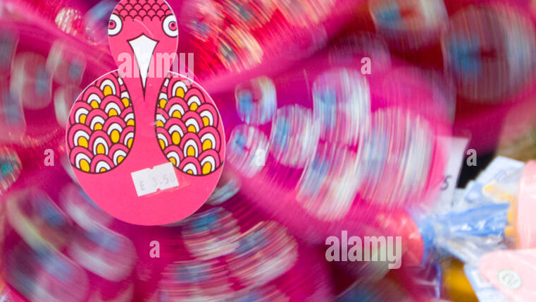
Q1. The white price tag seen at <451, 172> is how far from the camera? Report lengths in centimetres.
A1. About 108.9 cm

